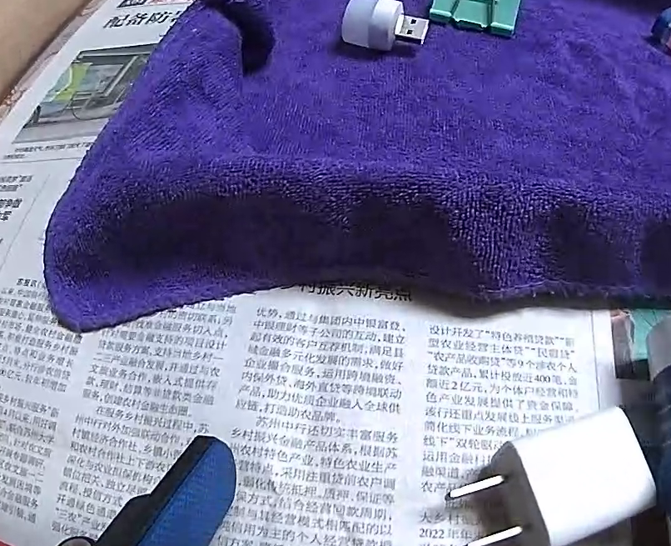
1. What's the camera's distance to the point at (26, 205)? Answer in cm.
About 17.7 centimeters.
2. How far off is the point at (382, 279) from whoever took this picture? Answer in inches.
5.7 inches or so.
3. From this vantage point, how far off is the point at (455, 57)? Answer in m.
Close to 0.205 meters.
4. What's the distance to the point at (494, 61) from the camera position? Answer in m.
It's about 0.204 meters away.
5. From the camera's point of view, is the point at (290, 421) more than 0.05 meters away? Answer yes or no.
Yes
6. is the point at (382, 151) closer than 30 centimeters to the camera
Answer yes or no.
Yes
